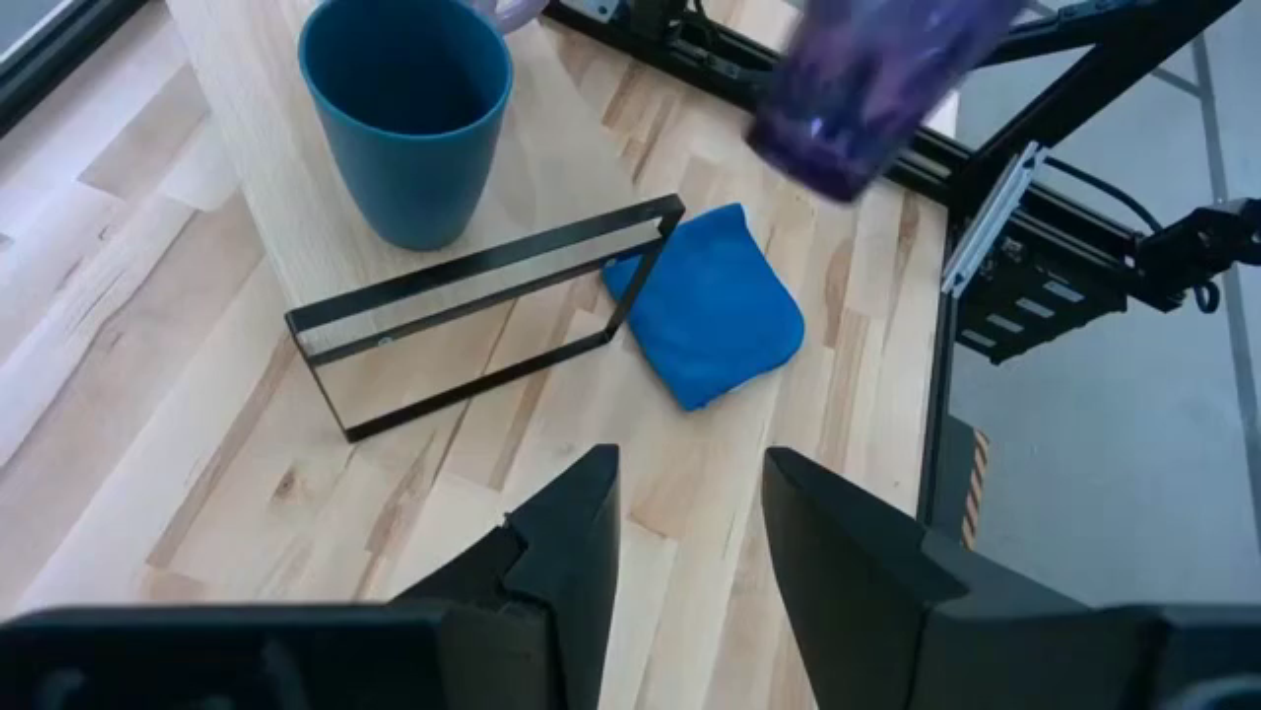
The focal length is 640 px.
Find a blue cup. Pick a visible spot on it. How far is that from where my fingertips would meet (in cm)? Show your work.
Where the fingertips would meet: at (695, 472), depth ≈ 11.0 cm
Blue cup: at (404, 60), depth ≈ 28.0 cm
Ahead = object depth - fingertip depth = 28.0 - 11.0 = 17.0 cm
Right of the fingertips ≈ -11.2 cm
Down from the fingertips ≈ -15.2 cm
Distance = √(ahead² + right² + down²) = √(17.0² + (-11.2)² + (-15.2)²) = 25.4 cm
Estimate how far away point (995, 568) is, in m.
0.064
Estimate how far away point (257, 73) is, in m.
0.341
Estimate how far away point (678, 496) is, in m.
0.471
